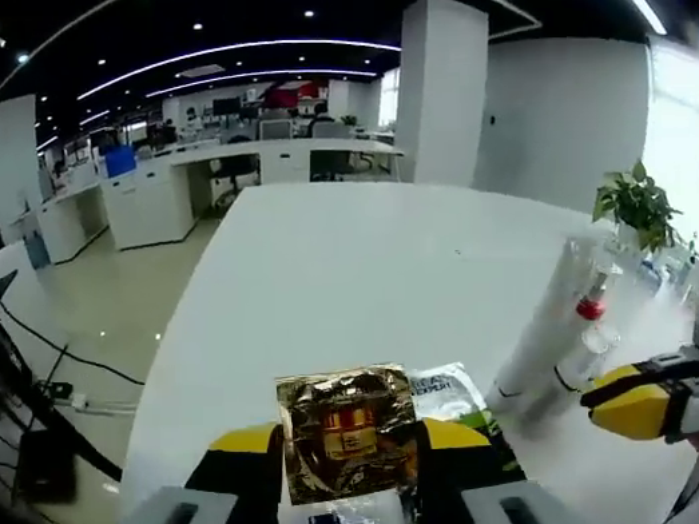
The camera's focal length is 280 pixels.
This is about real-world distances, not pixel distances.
the point at (304, 488) to the point at (344, 413) straight line: 1.6 inches.
the point at (499, 395) depth value: 8.4 inches.
the point at (169, 255) vs the point at (405, 425) farther: The point at (169, 255).
farther one between the point at (344, 413) and the point at (233, 223): The point at (233, 223).
depth offset the point at (444, 281) relative to the point at (304, 488): 13.4 inches.
the point at (444, 281) to the point at (499, 395) dist: 9.3 inches.
3D distance between the point at (233, 223) and the point at (405, 425): 24.3 inches.
